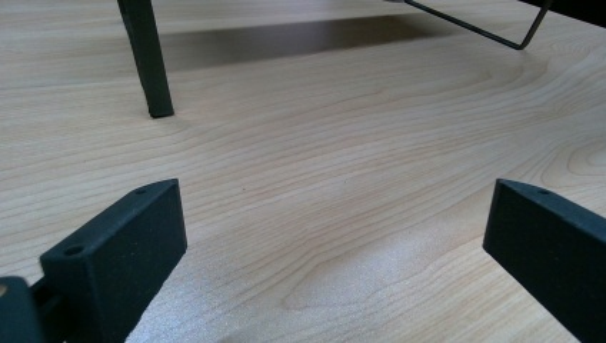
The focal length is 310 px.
farther target (pixel (473, 173), pixel (263, 55)):
Pixel (263, 55).
sensor-to-pixel (255, 240) distance:
12.7 cm.
3D dist pixel (448, 157) to pixel (105, 22):
30.7 cm.
pixel (320, 49) range from camera:
27.8 cm.
pixel (448, 157) depth value:
18.1 cm.
farther from camera (pixel (142, 59) vs pixel (105, 22)):
Pixel (105, 22).
